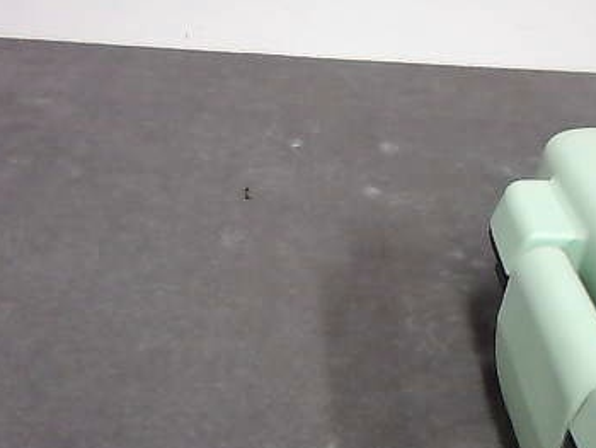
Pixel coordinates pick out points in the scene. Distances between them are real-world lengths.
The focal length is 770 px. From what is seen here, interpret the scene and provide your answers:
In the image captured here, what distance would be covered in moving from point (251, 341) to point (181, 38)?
1.354 ft

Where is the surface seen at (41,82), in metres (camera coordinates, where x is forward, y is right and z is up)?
(0.604, -0.189, 0.103)

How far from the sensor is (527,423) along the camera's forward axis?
0.26 m

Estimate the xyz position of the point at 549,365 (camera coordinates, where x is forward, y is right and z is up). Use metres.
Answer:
(0.230, 0.077, -0.043)

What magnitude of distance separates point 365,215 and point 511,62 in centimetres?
32.6

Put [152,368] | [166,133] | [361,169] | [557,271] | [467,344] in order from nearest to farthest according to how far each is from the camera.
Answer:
[557,271], [152,368], [467,344], [361,169], [166,133]

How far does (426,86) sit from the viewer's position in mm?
652

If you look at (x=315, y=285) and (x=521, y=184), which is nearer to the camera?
(x=521, y=184)

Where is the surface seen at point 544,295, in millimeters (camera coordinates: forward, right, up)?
(249, 81, -23)

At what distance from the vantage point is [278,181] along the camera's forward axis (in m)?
0.48

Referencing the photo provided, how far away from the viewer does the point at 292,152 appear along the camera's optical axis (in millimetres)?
517

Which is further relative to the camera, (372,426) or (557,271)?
(372,426)

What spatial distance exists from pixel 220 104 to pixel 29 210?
0.650ft

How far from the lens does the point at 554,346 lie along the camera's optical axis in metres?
0.23

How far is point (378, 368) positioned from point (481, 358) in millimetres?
46

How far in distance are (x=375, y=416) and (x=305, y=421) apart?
0.03m

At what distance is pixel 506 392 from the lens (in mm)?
285

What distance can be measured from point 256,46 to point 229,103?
0.12 m

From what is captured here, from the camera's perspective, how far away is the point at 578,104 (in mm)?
627

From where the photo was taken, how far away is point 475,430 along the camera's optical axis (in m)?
0.29

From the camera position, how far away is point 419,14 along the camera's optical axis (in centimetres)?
67.6

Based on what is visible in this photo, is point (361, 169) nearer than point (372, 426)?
No

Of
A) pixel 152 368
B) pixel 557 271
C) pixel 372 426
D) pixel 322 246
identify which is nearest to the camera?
pixel 557 271
